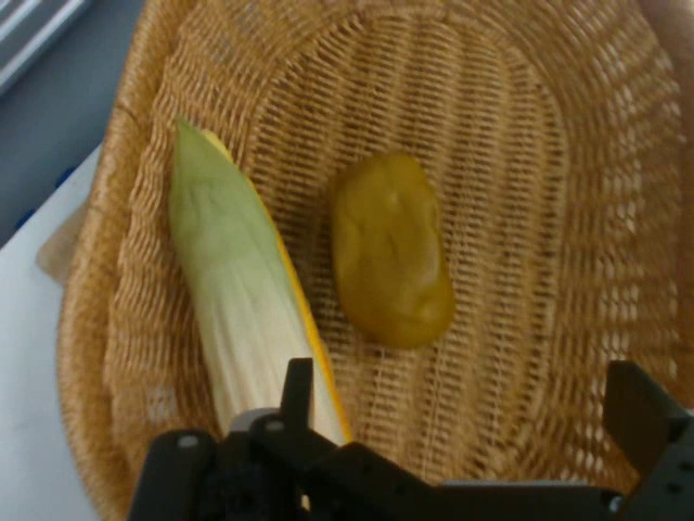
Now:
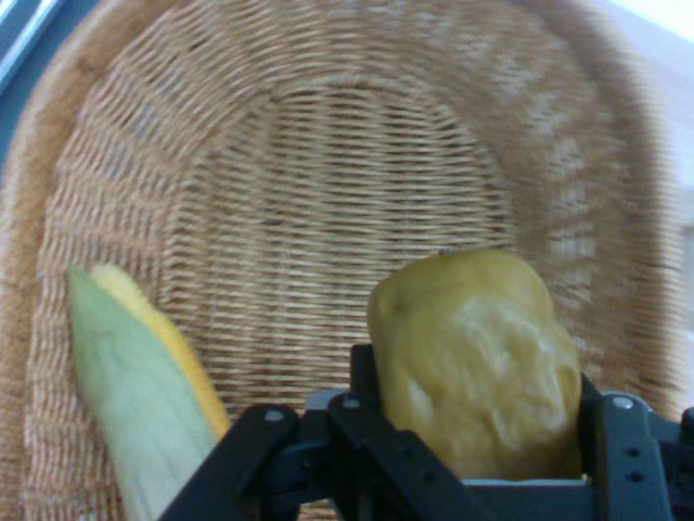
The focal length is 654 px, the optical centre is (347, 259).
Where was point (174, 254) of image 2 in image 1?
[259, 140]
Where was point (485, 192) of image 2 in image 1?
[544, 129]
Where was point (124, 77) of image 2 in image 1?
out of view
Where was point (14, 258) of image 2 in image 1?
[138, 95]
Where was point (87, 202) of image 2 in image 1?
[193, 74]
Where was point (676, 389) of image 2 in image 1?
out of view
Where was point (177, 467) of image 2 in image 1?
[259, 299]
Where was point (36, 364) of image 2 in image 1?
[136, 197]
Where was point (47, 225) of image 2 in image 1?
[163, 78]
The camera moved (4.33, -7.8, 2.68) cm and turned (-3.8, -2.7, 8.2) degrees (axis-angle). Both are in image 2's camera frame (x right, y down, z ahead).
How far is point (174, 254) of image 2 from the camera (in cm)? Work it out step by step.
In image 1: (259, 140)
Lens distortion: small
With the camera's turn undone = (259, 140) rotated by (3.8, 2.7, -8.2) degrees = (270, 107)
Shift in y = 107 − 254 = -147 px
Pixels from centre = 107 − 259 = -152 px
Depth = (focal length × move down − pixels from centre × move ahead) / shift = (654 × (-7.8) − (-152) × 2.68) / (-147) = (-5101.2 − (-407.36)) / (-147) = -4693.84 / (-147) = 31.9 cm
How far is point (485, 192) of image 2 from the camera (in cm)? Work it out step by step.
In image 1: (544, 129)
Lens distortion: small
With the camera's turn undone = (544, 129) rotated by (3.8, 2.7, -8.2) degrees = (557, 51)
Shift in y = 51 − 192 = -141 px
Pixels from centre = 51 − 259 = -208 px
Depth = (focal length × move down − pixels from centre × move ahead) / shift = (654 × (-7.8) − (-208) × 2.68) / (-141) = (-5101.2 − (-557.44)) / (-141) = -4543.76 / (-141) = 32.2 cm
